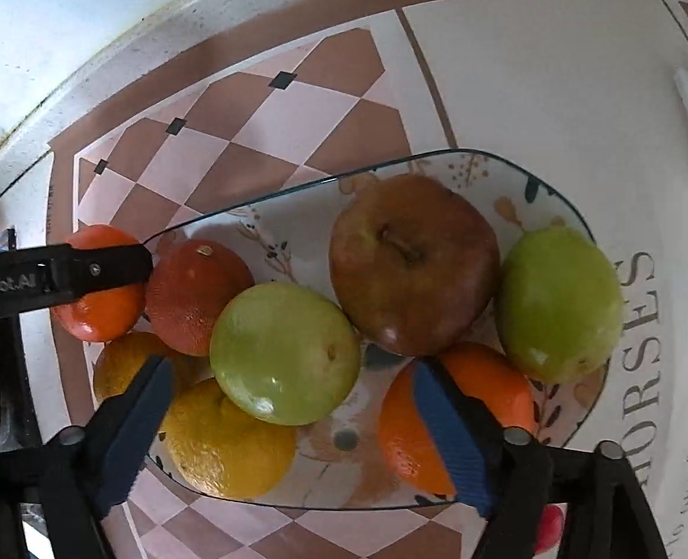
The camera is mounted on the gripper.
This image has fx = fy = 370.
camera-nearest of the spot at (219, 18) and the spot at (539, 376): spot at (539, 376)
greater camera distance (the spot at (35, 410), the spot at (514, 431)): spot at (35, 410)
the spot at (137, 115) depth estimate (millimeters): 225
